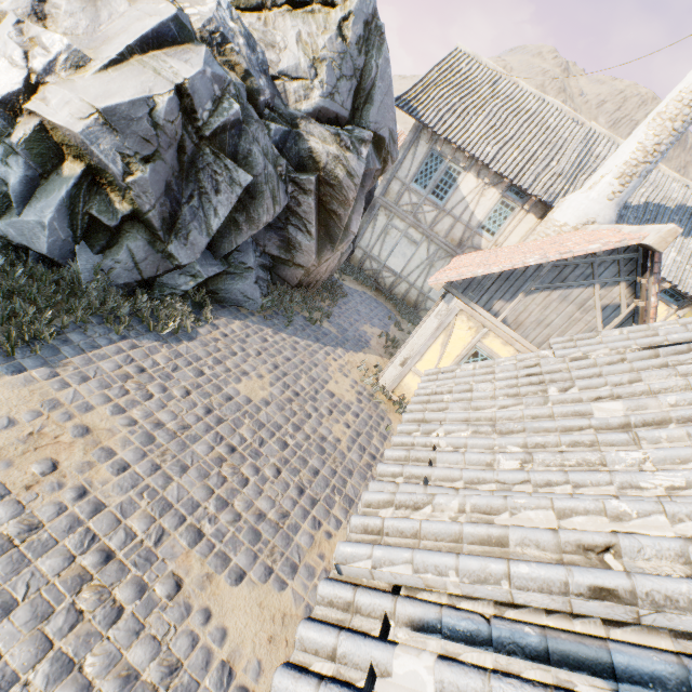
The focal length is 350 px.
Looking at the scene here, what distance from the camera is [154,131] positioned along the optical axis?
238 inches

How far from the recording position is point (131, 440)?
15.5 feet

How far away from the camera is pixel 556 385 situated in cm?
284

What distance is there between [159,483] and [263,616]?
6.72ft

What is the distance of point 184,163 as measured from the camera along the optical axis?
6.71 metres

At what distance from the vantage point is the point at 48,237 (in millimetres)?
5891

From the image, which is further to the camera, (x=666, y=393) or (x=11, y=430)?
(x=11, y=430)

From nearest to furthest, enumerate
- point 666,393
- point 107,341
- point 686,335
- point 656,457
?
point 656,457, point 666,393, point 686,335, point 107,341

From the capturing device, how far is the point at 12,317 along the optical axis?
5207 mm

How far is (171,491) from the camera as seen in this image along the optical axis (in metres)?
4.50

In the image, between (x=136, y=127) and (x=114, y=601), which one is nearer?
(x=114, y=601)

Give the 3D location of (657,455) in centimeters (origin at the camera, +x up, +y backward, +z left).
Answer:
(-61, -193, -174)

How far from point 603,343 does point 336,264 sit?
30.3 feet

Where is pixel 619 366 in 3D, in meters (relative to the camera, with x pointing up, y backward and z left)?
(-0.16, -2.79, -2.20)

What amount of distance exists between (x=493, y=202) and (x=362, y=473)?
1057cm

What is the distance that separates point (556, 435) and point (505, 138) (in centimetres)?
1303

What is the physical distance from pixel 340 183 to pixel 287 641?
9.24m

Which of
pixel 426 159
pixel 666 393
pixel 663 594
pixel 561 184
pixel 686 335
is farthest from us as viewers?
pixel 426 159

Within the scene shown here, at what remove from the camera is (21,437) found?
4.11m

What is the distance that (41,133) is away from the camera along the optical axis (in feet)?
18.9

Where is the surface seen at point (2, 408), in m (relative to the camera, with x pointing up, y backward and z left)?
(-0.76, -4.24, 4.21)

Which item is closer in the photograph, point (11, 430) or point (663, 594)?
point (663, 594)

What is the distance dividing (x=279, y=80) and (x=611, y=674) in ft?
33.9
